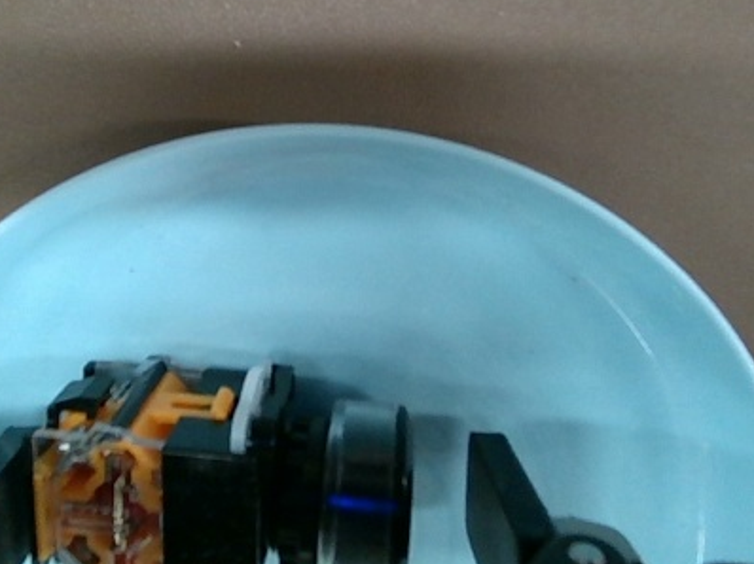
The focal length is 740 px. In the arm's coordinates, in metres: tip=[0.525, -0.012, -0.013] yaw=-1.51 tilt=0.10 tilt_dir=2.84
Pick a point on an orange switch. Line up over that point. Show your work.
Orange switch: at (146, 485)
Where the gripper would land: (263, 451)
Offset right in the image ≈ -0.017 m
Offset up in the image ≈ 0.017 m, after correcting for the viewing angle (in raw pixels, the point is below the landing spot)
Image right, in the arm's axes = (cos(yaw), sin(yaw)) = (cos(-1.51), sin(-1.51)) = (0.061, -0.998)
Image up, in the arm's axes = (-sin(yaw), cos(yaw)) = (0.998, 0.061)
Move = offset right × image right + offset up × image up = -0.017 × (0.061, -0.998) + 0.017 × (0.998, 0.061) = (0.016, 0.018) m
New position = tip + move = (0.525, -0.012) + (0.016, 0.018) = (0.541, 0.006) m
Distance to move = √(0.016² + 0.018²) = 0.024 m
Lined up to begin with (within 0.02 m)? 0.024 ≥ 0.02, so no
